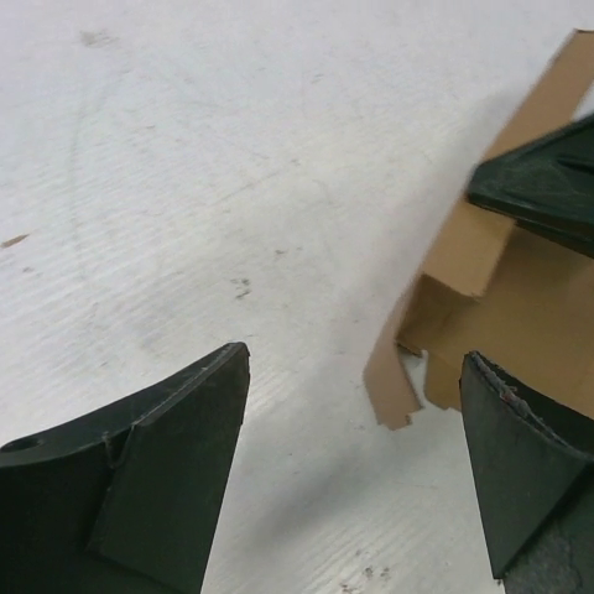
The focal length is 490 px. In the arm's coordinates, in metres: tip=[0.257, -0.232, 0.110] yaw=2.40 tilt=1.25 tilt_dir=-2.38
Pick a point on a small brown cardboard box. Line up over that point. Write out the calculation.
Small brown cardboard box: pixel (564, 318)
Going straight down, the gripper lands at: (321, 403)
Offset right in the image ≈ 0.133 m
Offset up in the image ≈ 0.051 m
Image right, in the arm's axes = (cos(yaw), sin(yaw)) = (cos(2.40), sin(2.40)) = (-0.737, 0.675)
Image up, in the arm's axes = (-sin(yaw), cos(yaw)) = (-0.675, -0.737)
Move = offset right * image right + offset up * image up = 0.133 * (-0.737, 0.675) + 0.051 * (-0.675, -0.737) = (-0.132, 0.052) m
Target = tip + move = (0.257, -0.232) + (-0.132, 0.052) = (0.125, -0.180) m
Length of the move = sqrt((-0.132)^2 + 0.052^2) = 0.142 m
Lined up before the move (within 0.02 m)? 0.142 >= 0.02, so no
